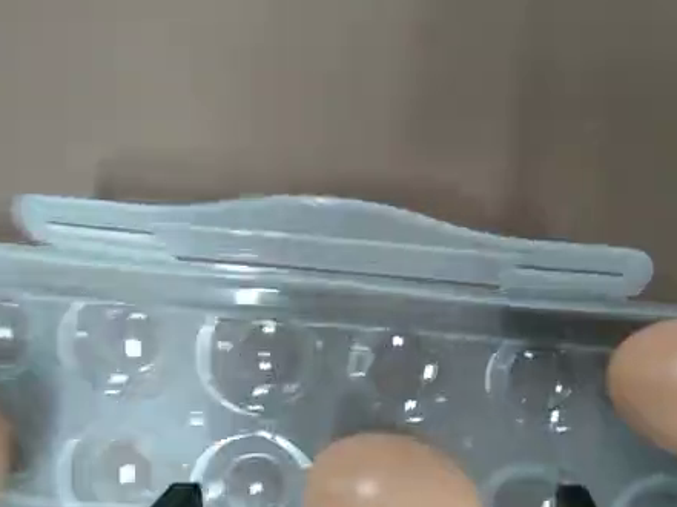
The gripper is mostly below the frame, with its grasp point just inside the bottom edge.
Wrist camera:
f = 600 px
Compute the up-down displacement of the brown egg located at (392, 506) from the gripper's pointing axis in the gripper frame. 0.013 m down
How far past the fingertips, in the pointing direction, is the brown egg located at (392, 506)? 0.019 m
